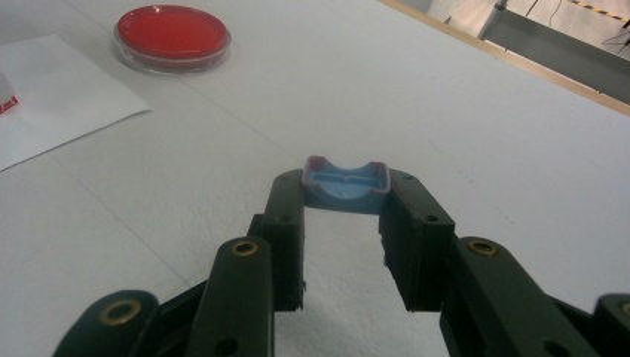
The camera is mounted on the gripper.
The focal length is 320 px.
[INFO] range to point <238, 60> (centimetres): 25
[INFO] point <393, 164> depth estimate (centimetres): 21
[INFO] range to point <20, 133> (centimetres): 17
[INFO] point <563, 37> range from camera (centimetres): 133
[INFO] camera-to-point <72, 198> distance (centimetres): 15
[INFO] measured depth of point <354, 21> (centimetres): 35
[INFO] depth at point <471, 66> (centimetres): 33
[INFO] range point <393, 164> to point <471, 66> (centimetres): 20
